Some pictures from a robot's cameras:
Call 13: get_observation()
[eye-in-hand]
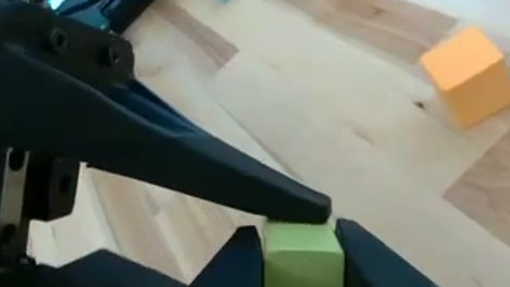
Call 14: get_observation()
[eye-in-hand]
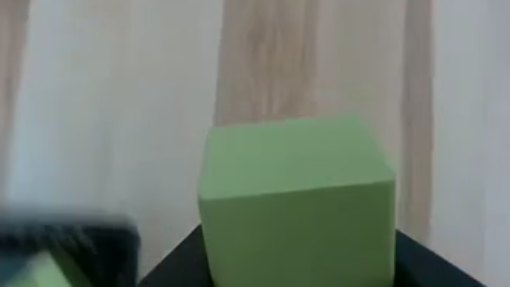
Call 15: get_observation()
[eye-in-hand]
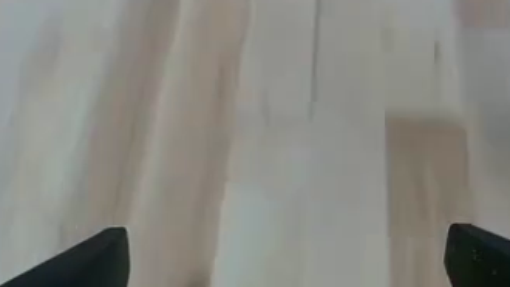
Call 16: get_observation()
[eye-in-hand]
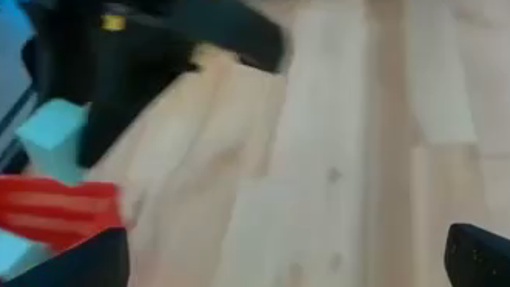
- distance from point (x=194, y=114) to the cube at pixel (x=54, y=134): 23.0 centimeters
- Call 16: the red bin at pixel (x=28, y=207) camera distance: 38.5 centimeters
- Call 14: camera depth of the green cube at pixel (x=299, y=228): 8.1 centimeters
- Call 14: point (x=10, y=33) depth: 22.7 centimeters
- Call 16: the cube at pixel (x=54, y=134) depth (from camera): 25.7 centimeters
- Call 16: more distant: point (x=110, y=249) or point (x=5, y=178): Point (x=5, y=178)
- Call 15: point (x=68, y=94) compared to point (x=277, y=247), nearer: Point (x=277, y=247)
